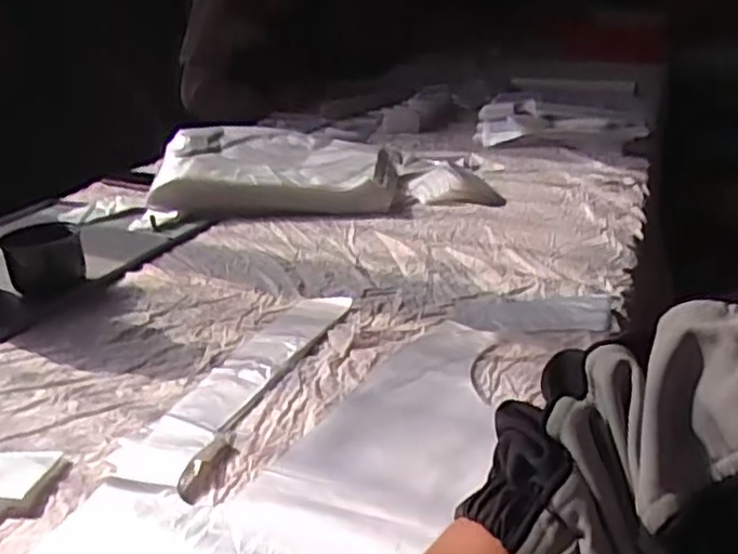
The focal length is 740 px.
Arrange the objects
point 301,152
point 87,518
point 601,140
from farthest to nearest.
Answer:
point 601,140 → point 301,152 → point 87,518

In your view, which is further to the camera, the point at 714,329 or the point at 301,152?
the point at 301,152

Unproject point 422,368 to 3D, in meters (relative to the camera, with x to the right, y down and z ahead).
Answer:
(0.048, 0.082, 0.661)

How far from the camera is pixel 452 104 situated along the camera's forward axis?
1.997 m

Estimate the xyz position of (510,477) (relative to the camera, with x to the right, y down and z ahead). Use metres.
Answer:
(0.063, 0.090, 0.330)

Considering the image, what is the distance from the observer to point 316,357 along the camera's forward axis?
700mm

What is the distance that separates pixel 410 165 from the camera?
49.31 inches

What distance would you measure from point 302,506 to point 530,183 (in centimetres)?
84.9

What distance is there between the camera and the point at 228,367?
681 mm

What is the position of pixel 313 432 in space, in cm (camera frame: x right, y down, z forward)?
(-4.4, 12.3, 58.2)

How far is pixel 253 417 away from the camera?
24.03 inches

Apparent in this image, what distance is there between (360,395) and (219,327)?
20.6 centimetres

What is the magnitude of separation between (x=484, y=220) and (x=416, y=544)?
641 millimetres

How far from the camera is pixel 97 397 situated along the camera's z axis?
2.140 ft

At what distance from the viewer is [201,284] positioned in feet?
2.900

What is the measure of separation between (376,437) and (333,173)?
67.1 cm

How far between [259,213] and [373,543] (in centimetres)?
75.2

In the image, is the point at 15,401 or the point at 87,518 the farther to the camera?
the point at 15,401

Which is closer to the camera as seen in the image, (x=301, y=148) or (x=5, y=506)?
(x=5, y=506)

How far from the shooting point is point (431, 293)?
81.2cm

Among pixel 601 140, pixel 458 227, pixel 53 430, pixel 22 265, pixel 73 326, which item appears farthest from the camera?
pixel 601 140

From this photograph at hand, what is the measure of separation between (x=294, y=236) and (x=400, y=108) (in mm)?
872

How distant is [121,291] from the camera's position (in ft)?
2.807
